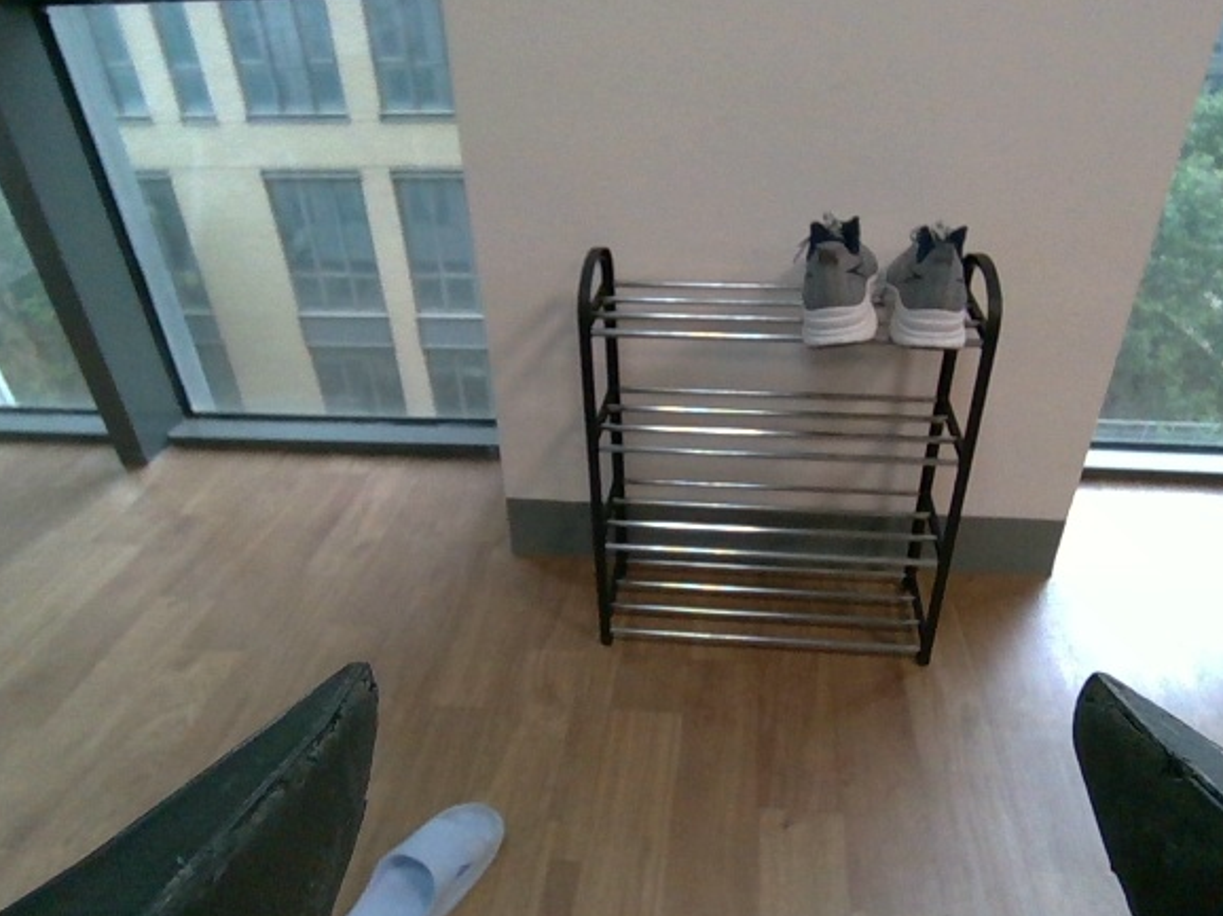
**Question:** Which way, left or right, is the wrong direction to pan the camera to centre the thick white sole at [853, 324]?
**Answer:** Left.

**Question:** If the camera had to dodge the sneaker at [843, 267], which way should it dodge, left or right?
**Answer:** Left.

